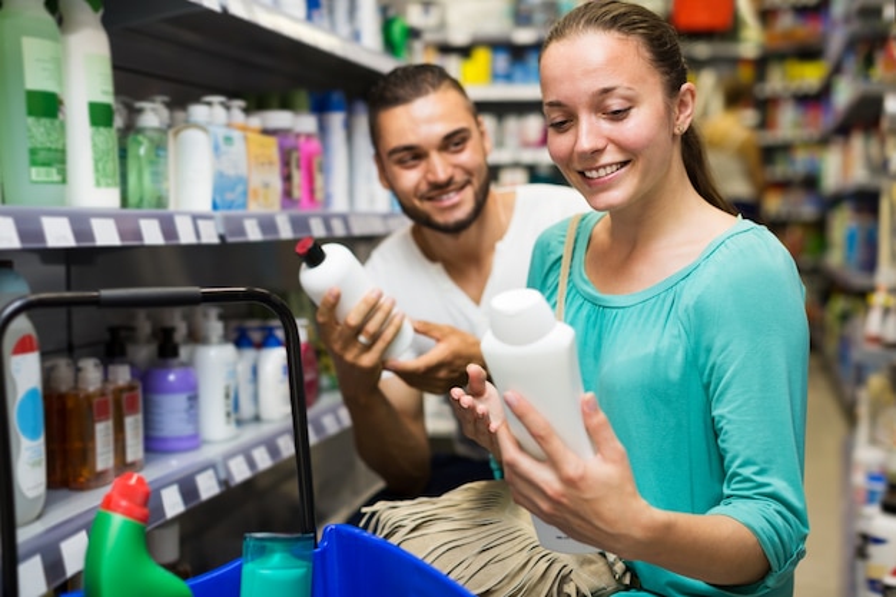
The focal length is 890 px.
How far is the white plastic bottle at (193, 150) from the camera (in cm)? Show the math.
Edge pixels: (191, 103), (190, 211)
Real size ≈ 23.9 cm
Apparent size = √((191 - 190)² + (211 - 103)²) = 108 px
Distance = focal length · real size / apparent size = 890 · 23.9 / 108 = 197.0 cm
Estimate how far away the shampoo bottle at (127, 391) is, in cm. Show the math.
Edge pixels: (119, 325), (131, 470)
Real size ≈ 28.9 cm
Apparent size = √((131 - 119)² + (470 - 325)²) = 145 px
Distance = focal length · real size / apparent size = 890 · 28.9 / 145 = 177.4 cm
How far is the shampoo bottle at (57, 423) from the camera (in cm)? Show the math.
Edge pixels: (60, 357), (55, 488)
Real size ≈ 24.4 cm
Apparent size = √((60 - 55)² + (488 - 357)²) = 131 px
Distance = focal length · real size / apparent size = 890 · 24.4 / 131 = 165.8 cm
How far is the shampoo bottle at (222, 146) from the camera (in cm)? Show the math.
Edge pixels: (220, 95), (232, 211)
Real size ≈ 27.1 cm
Apparent size = √((232 - 220)² + (211 - 95)²) = 117 px
Distance = focal length · real size / apparent size = 890 · 27.1 / 117 = 206.1 cm
